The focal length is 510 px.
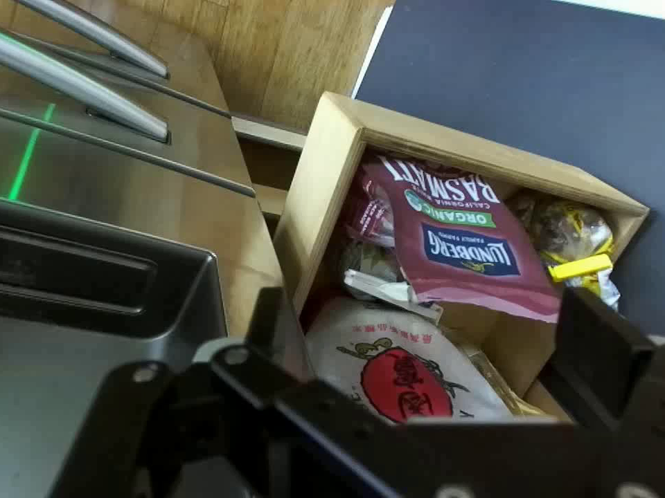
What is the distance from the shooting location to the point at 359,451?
80 mm

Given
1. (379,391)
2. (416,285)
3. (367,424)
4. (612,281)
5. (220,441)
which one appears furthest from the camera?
(612,281)

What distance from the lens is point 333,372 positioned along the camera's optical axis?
0.402 metres

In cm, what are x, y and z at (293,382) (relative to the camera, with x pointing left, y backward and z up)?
(0.8, -10.1, -2.7)

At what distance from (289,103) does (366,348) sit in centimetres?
94.8

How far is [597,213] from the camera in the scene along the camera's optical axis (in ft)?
1.663

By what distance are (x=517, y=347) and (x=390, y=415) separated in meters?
0.301

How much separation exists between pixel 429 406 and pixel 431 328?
0.312 feet

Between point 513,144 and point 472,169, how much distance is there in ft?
1.110

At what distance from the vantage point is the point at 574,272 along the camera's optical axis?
500 millimetres

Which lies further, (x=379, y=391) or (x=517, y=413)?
(x=517, y=413)

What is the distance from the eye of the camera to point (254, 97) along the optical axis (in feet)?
4.027

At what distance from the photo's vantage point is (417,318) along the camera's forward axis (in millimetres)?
482

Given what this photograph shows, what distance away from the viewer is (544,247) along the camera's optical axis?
520 millimetres

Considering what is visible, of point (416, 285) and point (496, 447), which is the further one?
point (416, 285)

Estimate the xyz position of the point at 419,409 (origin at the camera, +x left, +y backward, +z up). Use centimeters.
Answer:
(-6.7, -39.3, -12.4)

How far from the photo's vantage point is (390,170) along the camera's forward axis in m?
0.388

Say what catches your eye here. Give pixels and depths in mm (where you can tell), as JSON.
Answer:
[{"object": "crinkled clear bag", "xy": [565, 224]}, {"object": "straight yellow clip", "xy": [582, 268], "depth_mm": 498}]
